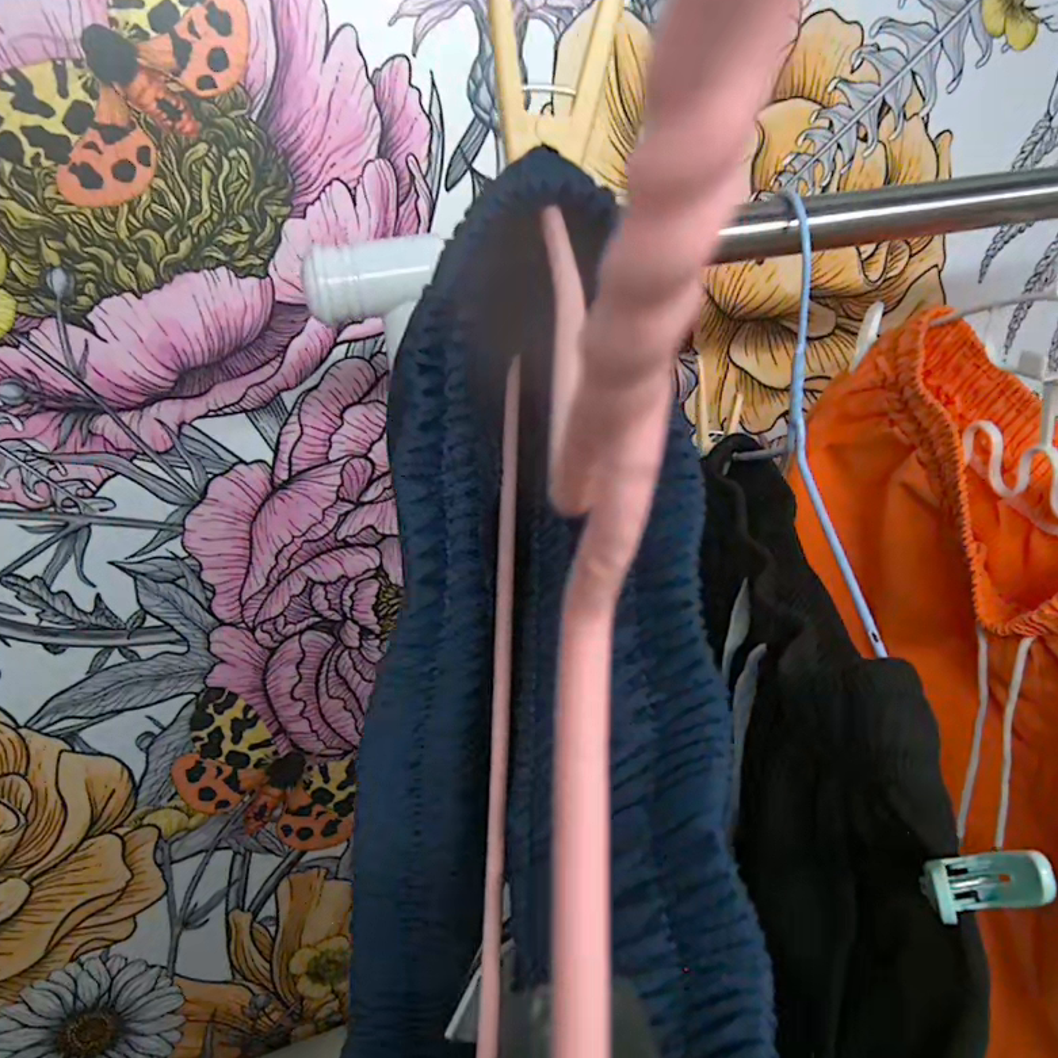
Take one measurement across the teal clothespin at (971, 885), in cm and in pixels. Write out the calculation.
True span: about 3.9 cm
Edges: (925, 895), (1052, 870)
Span in pixels = sqrt((1052 - 925)^2 + (895 - 870)^2) = 129 px
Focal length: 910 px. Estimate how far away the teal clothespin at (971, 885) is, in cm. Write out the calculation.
Depth = focal length * true span / span in pixels = 910 * 3.9 / 129 = 27.5 cm
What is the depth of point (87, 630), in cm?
56.4
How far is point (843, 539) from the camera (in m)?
0.600
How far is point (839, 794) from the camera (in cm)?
32.9
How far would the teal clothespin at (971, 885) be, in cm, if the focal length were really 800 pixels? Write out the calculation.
Depth = focal length * true span / span in pixels = 800 * 3.9 / 129 = 24.2 cm
